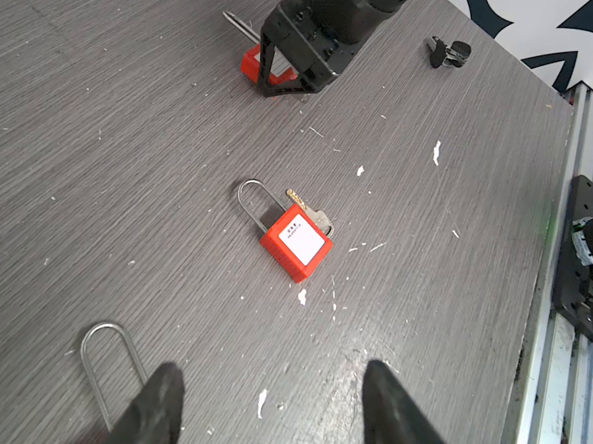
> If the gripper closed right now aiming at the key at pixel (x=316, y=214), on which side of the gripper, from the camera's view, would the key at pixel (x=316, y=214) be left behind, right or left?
Right
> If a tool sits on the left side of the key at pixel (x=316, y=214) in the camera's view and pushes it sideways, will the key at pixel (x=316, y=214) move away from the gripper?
Yes
